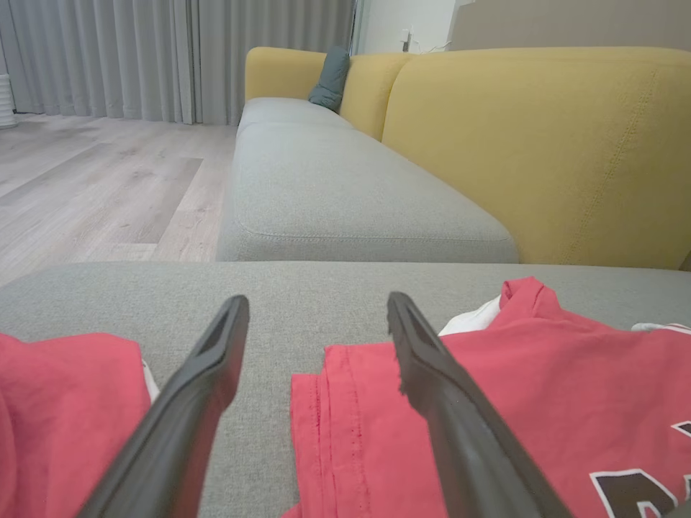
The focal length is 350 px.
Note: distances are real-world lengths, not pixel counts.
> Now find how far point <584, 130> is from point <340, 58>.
74.7 in
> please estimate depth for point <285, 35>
126.0 in
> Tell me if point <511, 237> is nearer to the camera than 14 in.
nope
